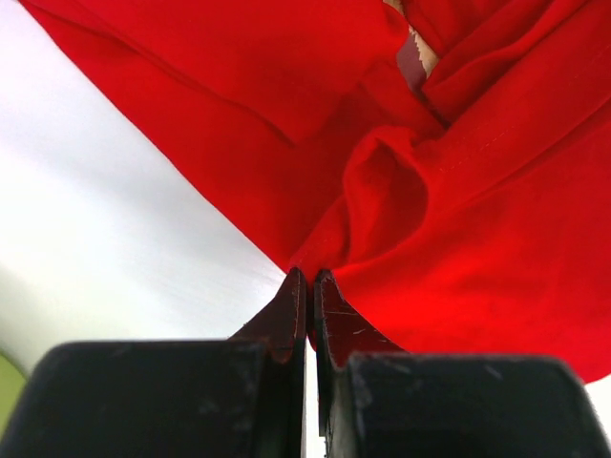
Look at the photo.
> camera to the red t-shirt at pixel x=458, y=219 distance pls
Estimated at 16.9 centimetres.
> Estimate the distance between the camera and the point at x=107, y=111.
It's roughly 18.3 centimetres from the lens.
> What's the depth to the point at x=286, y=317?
9.3 centimetres.
